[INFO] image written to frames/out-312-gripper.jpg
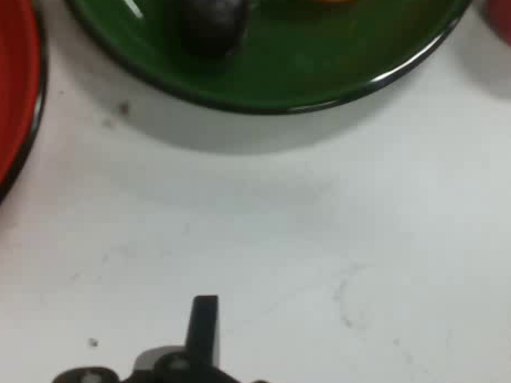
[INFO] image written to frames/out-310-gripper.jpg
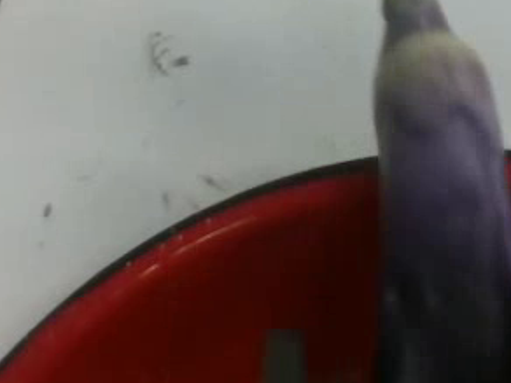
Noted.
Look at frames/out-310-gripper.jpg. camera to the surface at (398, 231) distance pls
~0.202 m
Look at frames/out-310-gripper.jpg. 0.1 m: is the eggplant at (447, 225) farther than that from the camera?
yes
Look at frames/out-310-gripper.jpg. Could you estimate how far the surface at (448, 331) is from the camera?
~0.192 m
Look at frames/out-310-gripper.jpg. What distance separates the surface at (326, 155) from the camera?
~0.278 m
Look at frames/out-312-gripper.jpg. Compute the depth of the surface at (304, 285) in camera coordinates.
~0.317 m
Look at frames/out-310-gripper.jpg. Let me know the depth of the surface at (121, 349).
~0.234 m
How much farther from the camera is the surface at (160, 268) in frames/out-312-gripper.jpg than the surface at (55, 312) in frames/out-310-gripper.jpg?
0.086 m
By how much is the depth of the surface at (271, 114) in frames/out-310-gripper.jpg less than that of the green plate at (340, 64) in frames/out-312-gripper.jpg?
0.053 m
